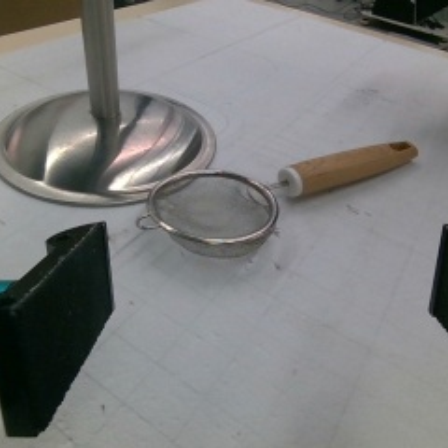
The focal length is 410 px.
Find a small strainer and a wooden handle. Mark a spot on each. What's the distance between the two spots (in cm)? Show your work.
Small strainer: at (213, 208), depth ≈ 24.1 cm
Wooden handle: at (340, 168), depth ≈ 25.7 cm
Gap in the image plane ≈ 8.4 cm
Depth gap = 25.7 − 24.1 = 1.6 cm
Total distance = √(gap in the image plane² + depth gap²) = √(8.4² + 1.6²) = 8.6 cm
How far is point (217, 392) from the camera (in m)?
0.16
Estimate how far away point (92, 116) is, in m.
0.28
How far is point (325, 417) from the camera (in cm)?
15.5
